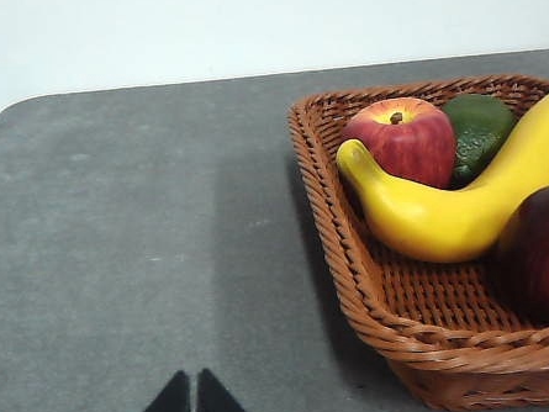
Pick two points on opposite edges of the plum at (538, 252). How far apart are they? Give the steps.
Real size ≈ 6.3 cm
Opposite edges: (538, 191), (538, 322)
Size in pixels = 322 - 191 = 131 px
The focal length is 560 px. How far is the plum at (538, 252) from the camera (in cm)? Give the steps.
Depth = focal length · real size / size in pixels = 560 · 6.3 / 131 = 26.9 cm
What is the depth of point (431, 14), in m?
0.660
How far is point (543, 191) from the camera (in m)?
0.276
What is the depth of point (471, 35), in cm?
67.4
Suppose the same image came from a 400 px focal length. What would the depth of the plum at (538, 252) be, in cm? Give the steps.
Depth = focal length · real size / size in pixels = 400 · 6.3 / 131 = 19.2 cm
